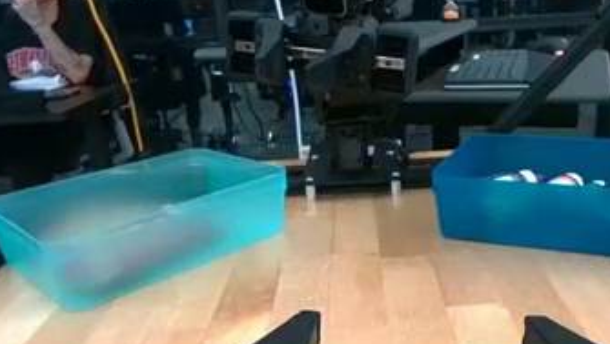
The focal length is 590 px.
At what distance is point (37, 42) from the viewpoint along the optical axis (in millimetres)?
2576

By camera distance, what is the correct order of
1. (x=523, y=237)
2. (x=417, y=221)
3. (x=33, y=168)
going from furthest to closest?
(x=33, y=168) → (x=417, y=221) → (x=523, y=237)

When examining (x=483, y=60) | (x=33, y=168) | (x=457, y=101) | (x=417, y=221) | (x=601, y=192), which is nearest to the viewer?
(x=601, y=192)

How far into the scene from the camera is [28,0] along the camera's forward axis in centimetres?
247.5

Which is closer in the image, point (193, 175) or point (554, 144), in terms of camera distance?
point (554, 144)

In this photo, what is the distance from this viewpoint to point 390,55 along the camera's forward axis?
556 mm

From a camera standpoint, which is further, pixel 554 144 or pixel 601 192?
pixel 554 144

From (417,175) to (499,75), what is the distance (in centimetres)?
38.2

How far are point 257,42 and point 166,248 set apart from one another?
0.708ft

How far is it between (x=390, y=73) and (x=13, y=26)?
242.2 cm

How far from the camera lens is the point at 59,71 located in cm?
245.3

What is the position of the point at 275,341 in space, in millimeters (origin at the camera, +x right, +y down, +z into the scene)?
(-4, 26, 89)

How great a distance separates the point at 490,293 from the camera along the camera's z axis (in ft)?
1.57

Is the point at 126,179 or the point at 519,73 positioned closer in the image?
the point at 126,179

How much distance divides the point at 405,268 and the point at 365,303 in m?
0.07

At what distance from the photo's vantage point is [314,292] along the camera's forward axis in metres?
0.51

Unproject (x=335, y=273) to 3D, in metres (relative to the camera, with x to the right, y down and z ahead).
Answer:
(0.030, 0.095, 0.541)

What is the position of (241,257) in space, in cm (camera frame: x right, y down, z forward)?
(-6.3, 8.7, 59.7)

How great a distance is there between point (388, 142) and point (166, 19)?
2.98m

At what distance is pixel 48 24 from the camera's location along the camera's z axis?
2516 mm

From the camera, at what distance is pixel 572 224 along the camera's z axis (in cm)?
52.7

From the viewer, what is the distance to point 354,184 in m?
0.76

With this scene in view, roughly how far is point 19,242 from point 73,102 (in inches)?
63.25
